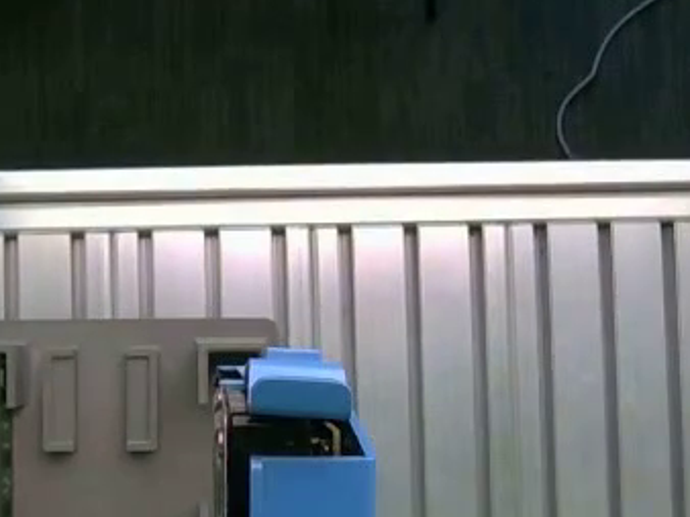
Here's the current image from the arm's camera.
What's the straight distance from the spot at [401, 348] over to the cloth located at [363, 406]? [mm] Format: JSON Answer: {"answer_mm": null}
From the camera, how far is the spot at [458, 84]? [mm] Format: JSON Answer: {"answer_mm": 1394}
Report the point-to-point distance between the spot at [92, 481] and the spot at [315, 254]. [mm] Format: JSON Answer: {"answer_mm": 186}
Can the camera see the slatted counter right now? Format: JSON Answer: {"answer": true}
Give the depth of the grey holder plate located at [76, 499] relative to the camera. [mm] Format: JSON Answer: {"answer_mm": 439}
